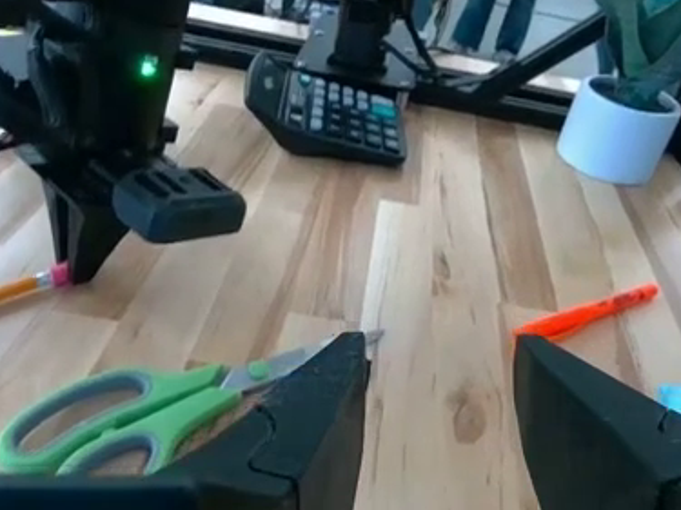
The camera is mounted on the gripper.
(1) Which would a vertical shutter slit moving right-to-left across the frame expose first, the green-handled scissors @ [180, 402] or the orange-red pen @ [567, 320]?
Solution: the orange-red pen
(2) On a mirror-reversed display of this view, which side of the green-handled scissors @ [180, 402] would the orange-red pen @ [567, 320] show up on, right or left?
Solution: left
